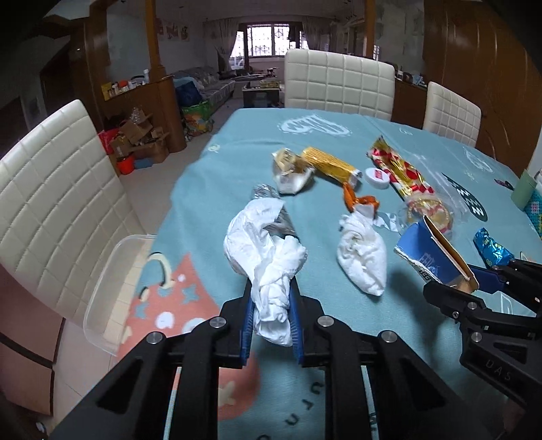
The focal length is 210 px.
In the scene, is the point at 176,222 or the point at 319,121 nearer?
the point at 176,222

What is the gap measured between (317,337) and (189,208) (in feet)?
0.697

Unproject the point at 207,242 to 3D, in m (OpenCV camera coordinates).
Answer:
(-0.063, 0.013, 0.200)

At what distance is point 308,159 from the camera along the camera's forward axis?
0.880 feet

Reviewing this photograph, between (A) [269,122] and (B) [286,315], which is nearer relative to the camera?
(B) [286,315]

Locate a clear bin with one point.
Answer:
[108, 288]

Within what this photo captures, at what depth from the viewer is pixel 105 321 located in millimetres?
372

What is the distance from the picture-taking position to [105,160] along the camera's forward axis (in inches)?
15.28

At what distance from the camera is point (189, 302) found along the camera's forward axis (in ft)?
0.516

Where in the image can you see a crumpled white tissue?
(261, 244)

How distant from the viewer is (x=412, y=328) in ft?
0.438

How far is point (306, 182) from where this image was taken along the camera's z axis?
0.824 ft

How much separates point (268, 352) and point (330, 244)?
4.58 inches

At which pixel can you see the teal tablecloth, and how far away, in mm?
(210, 190), 258 mm

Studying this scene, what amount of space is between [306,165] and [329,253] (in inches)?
4.74

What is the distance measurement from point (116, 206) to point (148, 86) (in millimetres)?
1872

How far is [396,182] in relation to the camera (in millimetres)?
258

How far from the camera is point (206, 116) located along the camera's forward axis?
223.1cm

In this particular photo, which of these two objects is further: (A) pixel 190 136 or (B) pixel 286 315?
(A) pixel 190 136

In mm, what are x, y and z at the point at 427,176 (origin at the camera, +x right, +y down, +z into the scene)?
(272, -94, 278)
